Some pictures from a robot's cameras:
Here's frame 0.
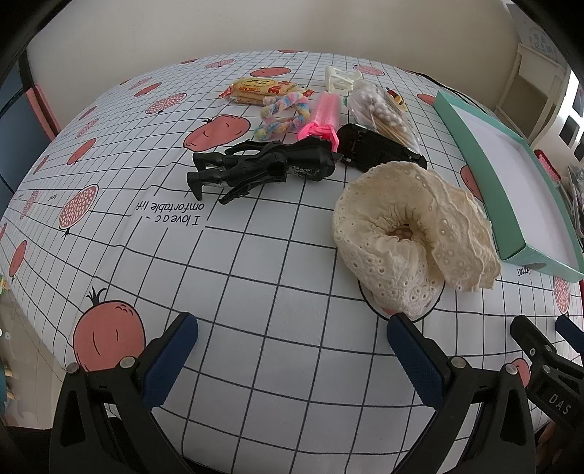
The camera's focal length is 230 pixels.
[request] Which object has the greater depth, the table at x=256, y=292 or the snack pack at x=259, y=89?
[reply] snack pack
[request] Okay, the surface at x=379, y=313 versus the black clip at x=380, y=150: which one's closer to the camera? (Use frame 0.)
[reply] surface at x=379, y=313
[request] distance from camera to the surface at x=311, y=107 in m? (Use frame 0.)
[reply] 0.218
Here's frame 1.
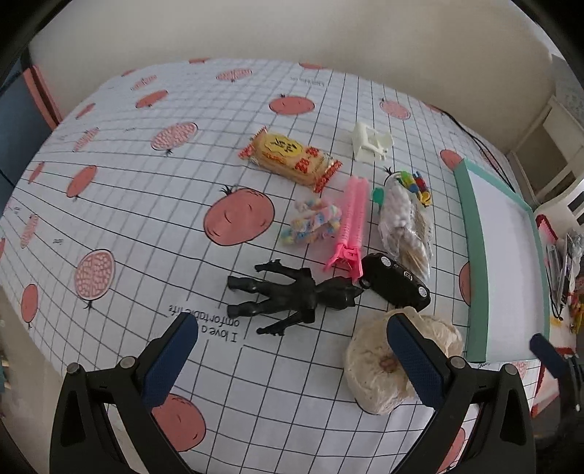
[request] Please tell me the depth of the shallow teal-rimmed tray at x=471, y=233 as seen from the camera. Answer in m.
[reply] 0.222
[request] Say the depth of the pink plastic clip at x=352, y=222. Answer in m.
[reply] 0.194
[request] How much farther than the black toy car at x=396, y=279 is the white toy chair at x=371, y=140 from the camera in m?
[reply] 0.071
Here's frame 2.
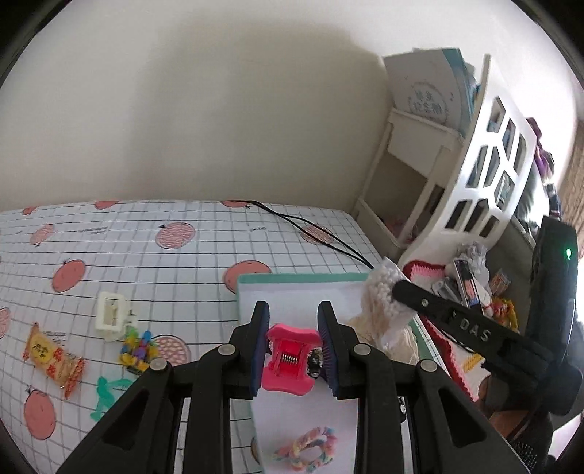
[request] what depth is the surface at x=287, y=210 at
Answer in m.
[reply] 0.466
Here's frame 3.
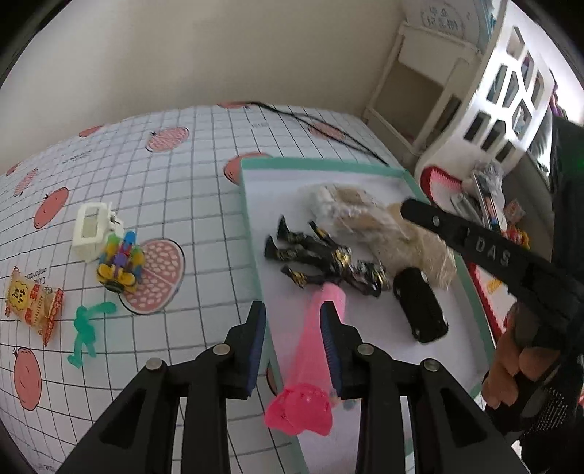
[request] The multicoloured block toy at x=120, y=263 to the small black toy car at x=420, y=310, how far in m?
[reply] 0.247
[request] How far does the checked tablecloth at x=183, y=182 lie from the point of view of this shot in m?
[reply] 0.219
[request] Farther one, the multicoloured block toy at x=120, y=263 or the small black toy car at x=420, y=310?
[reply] small black toy car
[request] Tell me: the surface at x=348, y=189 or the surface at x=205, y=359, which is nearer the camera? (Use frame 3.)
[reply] surface at x=205, y=359
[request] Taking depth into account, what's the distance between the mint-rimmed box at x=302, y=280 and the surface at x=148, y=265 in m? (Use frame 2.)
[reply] 0.222
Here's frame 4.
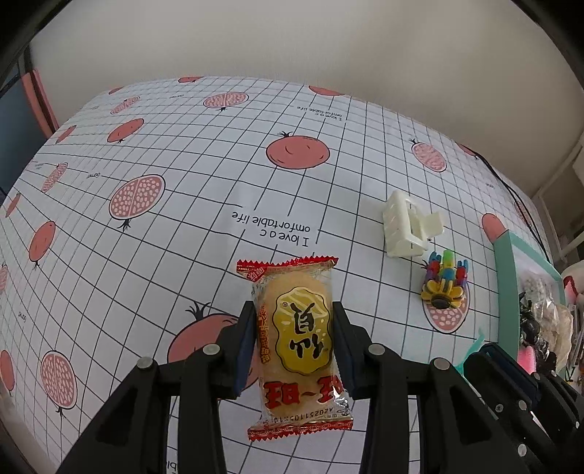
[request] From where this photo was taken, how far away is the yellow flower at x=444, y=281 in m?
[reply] 0.137
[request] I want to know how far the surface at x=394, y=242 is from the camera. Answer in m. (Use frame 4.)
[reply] 0.165
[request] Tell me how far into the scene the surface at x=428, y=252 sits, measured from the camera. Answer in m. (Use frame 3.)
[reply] 0.190
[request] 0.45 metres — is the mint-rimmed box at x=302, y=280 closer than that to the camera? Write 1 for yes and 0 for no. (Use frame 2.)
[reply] 1
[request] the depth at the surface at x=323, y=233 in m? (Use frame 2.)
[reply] 0.435
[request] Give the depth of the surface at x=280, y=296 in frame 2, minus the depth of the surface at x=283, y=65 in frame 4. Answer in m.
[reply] -0.071
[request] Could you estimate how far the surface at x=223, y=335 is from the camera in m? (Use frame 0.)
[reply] 0.110
